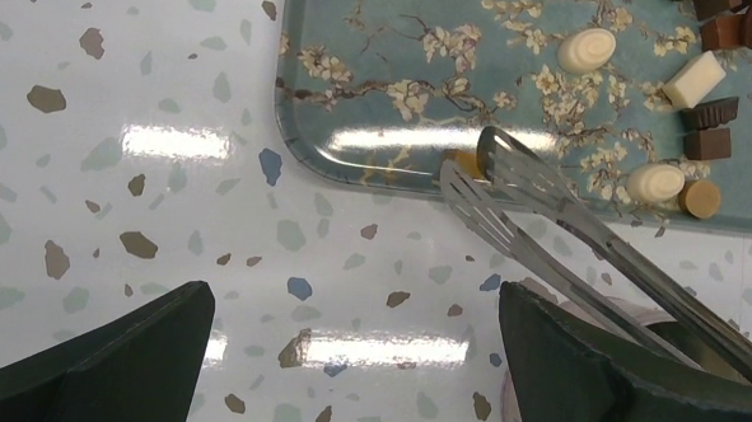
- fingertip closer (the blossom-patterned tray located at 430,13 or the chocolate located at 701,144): blossom-patterned tray
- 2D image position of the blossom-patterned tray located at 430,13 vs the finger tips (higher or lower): higher
